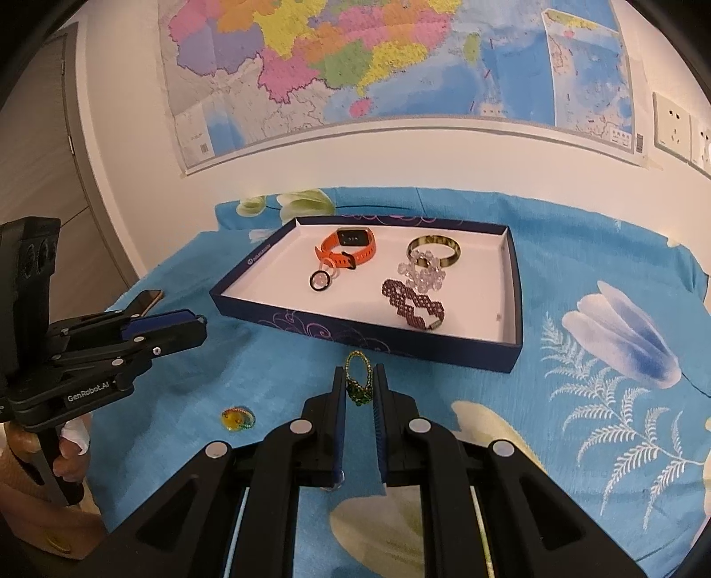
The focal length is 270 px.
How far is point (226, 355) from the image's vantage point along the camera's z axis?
0.234 m

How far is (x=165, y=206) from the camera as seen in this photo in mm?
666

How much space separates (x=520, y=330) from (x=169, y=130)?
0.817 m

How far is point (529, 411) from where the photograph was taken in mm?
147

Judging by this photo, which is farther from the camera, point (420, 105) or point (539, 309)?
point (420, 105)

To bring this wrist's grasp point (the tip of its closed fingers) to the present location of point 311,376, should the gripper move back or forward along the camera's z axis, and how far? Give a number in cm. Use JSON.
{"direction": "forward", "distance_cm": 7.4}

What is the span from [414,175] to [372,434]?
35.2 centimetres

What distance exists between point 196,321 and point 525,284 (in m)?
0.293

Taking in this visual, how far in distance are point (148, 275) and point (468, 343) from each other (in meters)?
0.544

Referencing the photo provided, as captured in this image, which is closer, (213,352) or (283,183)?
(213,352)

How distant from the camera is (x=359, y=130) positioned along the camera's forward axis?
34.8 cm

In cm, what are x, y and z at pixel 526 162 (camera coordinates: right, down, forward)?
(23.0, -19.7, 27.8)

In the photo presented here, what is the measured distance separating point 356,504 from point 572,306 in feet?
0.820

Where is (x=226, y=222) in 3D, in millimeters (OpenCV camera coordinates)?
(-299, -194, 553)

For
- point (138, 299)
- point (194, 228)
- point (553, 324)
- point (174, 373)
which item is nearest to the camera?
point (553, 324)

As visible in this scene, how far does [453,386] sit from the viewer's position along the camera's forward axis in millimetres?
176

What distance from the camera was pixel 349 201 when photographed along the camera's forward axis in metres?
0.413

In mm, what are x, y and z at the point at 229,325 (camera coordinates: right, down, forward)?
(-136, 19, 267)

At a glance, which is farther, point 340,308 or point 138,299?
point 138,299

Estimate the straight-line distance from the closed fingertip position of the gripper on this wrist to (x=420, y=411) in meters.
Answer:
0.064

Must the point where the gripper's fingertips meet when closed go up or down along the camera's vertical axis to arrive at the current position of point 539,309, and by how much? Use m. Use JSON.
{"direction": "up", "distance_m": 0.035}

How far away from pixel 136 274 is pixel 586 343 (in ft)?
5.117

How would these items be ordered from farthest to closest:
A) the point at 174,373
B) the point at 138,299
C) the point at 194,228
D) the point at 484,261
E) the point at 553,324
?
the point at 194,228, the point at 138,299, the point at 484,261, the point at 174,373, the point at 553,324

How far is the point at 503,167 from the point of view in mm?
300

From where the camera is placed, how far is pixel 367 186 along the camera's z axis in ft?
1.333

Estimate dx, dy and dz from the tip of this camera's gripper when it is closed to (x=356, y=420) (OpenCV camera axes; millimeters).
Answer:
(-2, 38, 41)

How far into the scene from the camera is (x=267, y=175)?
0.464 metres
